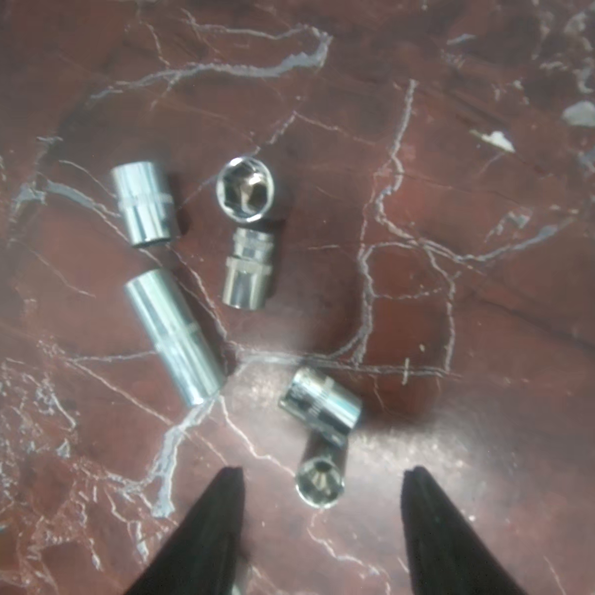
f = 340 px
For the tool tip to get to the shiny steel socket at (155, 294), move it 5.9 centimeters left, 3.4 centimeters up and 4.3 centimeters forward.
